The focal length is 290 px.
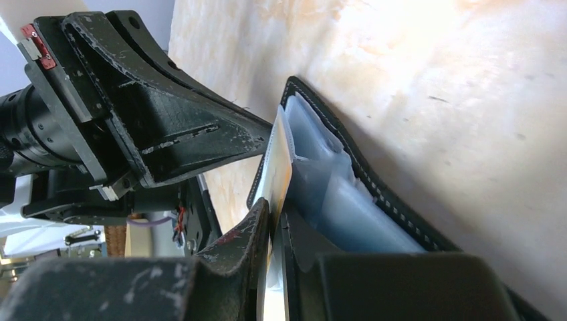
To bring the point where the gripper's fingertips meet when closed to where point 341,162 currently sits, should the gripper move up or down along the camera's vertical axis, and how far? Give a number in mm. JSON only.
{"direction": "up", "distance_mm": 20}

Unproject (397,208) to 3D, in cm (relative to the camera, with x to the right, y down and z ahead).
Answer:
(4.2, 1.7, 10.8)

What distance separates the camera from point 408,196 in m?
0.108

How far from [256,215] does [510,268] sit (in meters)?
0.083

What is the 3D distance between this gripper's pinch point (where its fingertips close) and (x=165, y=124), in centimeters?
8.1

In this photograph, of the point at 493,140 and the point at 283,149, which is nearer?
the point at 493,140

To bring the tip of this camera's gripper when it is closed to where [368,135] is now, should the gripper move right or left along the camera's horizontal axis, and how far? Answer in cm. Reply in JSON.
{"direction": "right", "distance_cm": 4.0}

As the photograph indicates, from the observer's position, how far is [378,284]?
0.032 m

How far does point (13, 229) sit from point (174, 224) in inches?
7.31

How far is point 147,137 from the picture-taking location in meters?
0.170

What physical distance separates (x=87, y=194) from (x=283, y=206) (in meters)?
0.244

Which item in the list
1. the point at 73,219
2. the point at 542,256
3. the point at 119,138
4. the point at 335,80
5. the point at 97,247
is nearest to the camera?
the point at 542,256

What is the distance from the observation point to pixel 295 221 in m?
0.107

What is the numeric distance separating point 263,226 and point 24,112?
165mm

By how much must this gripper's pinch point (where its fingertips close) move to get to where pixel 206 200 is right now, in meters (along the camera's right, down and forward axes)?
(-0.082, 0.022, 0.170)

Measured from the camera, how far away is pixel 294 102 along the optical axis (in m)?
0.159

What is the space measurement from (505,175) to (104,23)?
0.189 m

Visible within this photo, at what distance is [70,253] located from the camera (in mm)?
2610

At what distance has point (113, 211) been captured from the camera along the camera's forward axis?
0.990 feet

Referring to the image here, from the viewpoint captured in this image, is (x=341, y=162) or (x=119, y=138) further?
(x=119, y=138)

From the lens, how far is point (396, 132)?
0.112 metres

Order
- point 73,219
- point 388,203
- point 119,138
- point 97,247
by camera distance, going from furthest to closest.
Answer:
1. point 97,247
2. point 73,219
3. point 119,138
4. point 388,203

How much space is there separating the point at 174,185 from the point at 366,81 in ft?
0.946

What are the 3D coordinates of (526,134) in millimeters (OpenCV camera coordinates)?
(66, -8, 77)

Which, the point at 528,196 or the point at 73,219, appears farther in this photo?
the point at 73,219

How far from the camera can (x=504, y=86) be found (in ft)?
0.268

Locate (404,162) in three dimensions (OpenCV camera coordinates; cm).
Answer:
(4.6, 0.0, 11.0)
